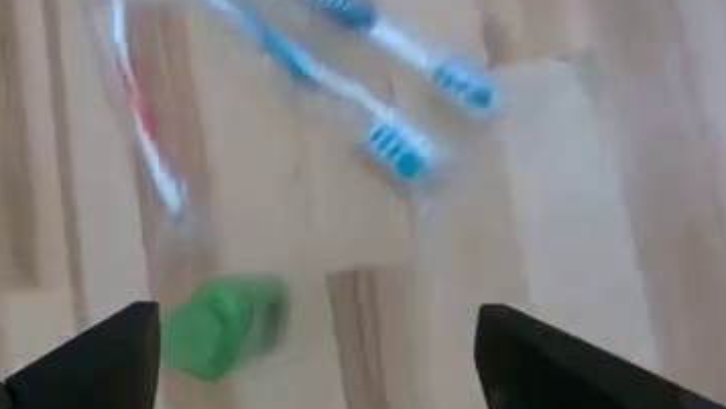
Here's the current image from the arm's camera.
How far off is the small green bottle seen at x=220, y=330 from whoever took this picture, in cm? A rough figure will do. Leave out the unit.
23
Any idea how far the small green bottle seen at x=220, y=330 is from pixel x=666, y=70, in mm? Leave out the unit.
213
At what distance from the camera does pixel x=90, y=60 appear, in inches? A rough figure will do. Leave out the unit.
13
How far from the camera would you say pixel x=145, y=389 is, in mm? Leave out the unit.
91
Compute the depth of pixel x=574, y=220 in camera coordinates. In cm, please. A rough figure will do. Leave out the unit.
30
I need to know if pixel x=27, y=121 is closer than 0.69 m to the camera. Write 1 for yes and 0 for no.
1
